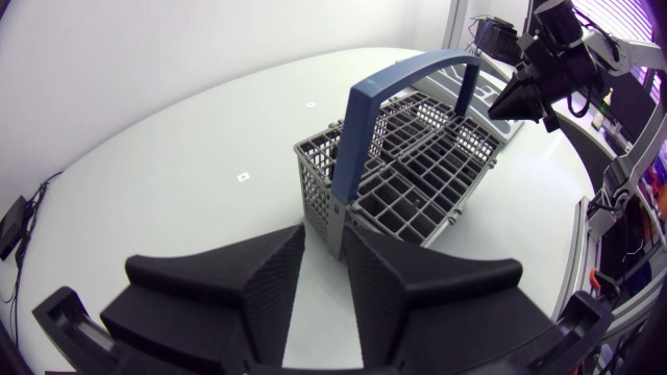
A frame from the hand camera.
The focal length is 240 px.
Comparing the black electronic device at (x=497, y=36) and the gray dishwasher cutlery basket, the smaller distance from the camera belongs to the gray dishwasher cutlery basket.
